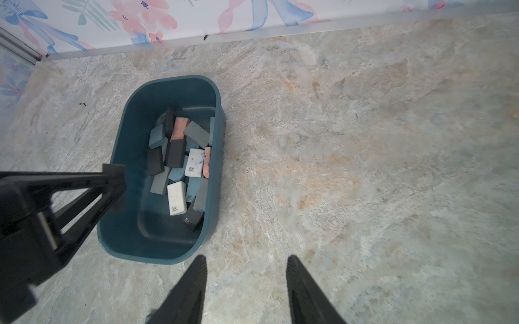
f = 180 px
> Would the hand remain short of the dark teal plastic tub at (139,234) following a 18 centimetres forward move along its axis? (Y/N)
N.
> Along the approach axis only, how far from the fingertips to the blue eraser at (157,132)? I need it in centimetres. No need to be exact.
24 centimetres.
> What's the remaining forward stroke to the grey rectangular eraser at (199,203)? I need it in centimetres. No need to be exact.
14 centimetres.
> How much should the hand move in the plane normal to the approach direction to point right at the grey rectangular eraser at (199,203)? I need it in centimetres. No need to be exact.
7 centimetres left and 7 centimetres down.
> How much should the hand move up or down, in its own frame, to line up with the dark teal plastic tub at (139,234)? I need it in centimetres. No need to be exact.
13 centimetres down.
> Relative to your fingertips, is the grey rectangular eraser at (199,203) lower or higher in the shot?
Higher.
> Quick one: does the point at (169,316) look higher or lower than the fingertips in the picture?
Lower.
